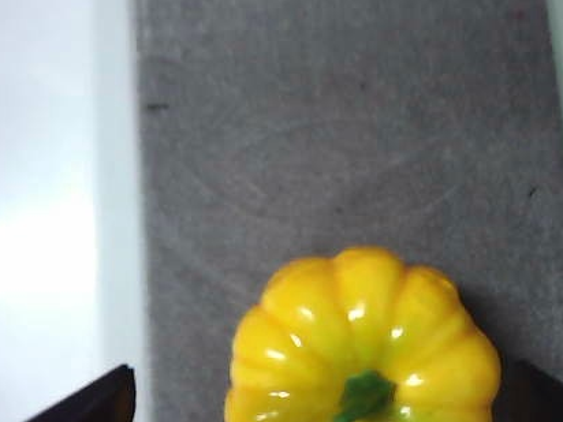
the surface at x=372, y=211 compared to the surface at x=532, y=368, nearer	the surface at x=532, y=368
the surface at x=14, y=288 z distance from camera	23.4 centimeters
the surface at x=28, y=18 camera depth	25.6 centimeters
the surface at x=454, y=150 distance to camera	22.4 centimeters
